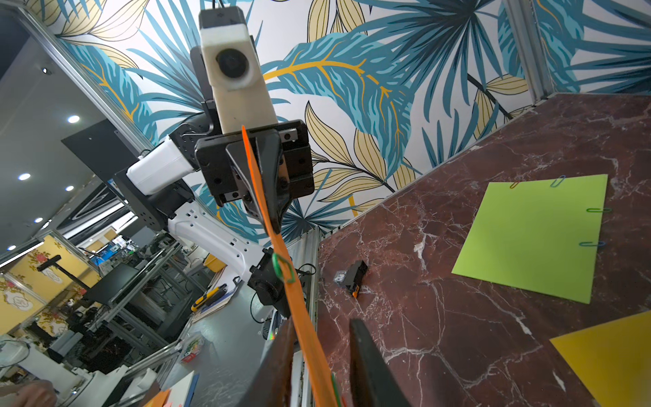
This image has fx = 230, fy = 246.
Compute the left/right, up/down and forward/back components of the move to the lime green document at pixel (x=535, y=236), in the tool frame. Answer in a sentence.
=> Go 31.4 centimetres to the right, 10.6 centimetres down and 21.8 centimetres forward.
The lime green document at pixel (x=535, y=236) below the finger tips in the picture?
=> Nope.
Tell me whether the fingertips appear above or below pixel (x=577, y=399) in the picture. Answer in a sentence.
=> The fingertips appear above pixel (x=577, y=399) in the picture.
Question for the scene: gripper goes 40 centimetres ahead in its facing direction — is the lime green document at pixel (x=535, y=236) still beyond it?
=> nope
